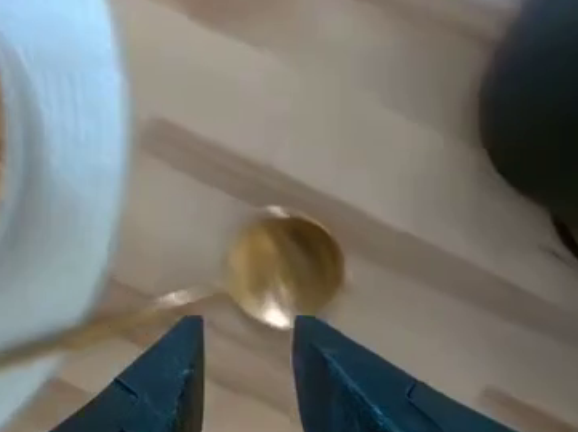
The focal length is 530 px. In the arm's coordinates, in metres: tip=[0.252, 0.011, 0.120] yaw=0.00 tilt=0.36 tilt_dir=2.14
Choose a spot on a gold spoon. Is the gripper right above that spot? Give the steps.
Gold spoon: at (282, 282)
Spot straight below the gripper: (293, 282)
Gap right in the picture: about -0.006 m
Gap up in the picture: about 0.000 m
Picture right, in the arm's axes = (cos(yaw), sin(yaw)) = (cos(0.00), sin(0.00)) = (1.000, 0.000)
Picture up, in the arm's axes = (-sin(yaw), cos(yaw)) = (0.000, 1.000)
Move = gap right * picture right + gap up * picture up = -0.006 * (1.000, 0.000) + 0.000 * (0.000, 1.000) = (-0.006, 0.000) m
Target = tip + move = (0.252, 0.011) + (-0.006, 0.000) = (0.246, 0.011) m
Distance to move = sqrt((-0.006)^2 + 0.000^2) = 0.006 m
Lined up (within 0.02 m)? 0.006 < 0.02, so yes
